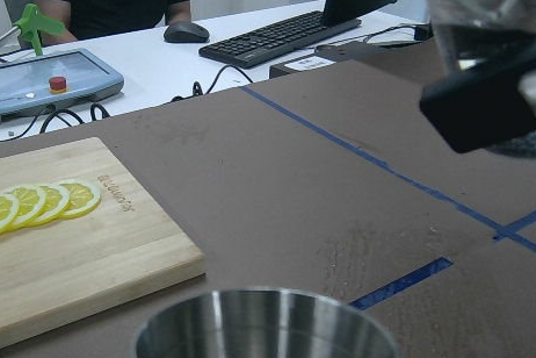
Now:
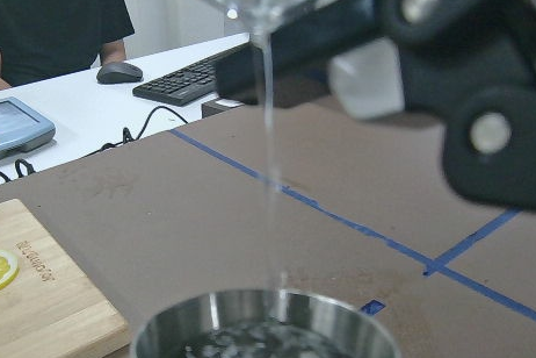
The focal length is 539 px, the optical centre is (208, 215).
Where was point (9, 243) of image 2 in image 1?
[91, 175]
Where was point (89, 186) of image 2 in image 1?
[163, 132]
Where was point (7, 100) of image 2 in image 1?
[78, 51]
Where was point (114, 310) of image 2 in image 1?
[190, 242]
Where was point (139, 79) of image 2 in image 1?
[205, 40]
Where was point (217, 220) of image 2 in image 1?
[287, 172]
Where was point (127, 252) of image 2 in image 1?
[200, 194]
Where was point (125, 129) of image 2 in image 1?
[196, 83]
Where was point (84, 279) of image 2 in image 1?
[162, 212]
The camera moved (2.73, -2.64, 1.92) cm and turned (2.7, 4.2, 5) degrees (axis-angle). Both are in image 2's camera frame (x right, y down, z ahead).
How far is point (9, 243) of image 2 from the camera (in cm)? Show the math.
Match in image 1: (91, 175)
Lens distortion: small
With the camera's turn undone = (91, 175) rotated by (-2.7, -4.2, -5) degrees = (47, 212)
Shift in x = 47 - 9 = 38 px
Pixels from centre = 47 - 208 = -161 px
Depth = (focal length * move right - pixels from centre * move ahead) / shift = (539 * 2.73 - (-161) * 1.92) / 38 = (1471.47 - (-309.12)) / 38 = 1780.59 / 38 = 46.9 cm
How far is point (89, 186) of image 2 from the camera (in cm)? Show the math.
Match in image 1: (163, 132)
Lens distortion: small
With the camera's turn undone = (163, 132) rotated by (-2.7, -4.2, -5) degrees = (117, 163)
Shift in x = 117 - 89 = 28 px
Pixels from centre = 117 - 208 = -91 px
Depth = (focal length * move right - pixels from centre * move ahead) / shift = (539 * 2.73 - (-91) * 1.92) / 28 = (1471.47 - (-174.72)) / 28 = 1646.19 / 28 = 58.8 cm
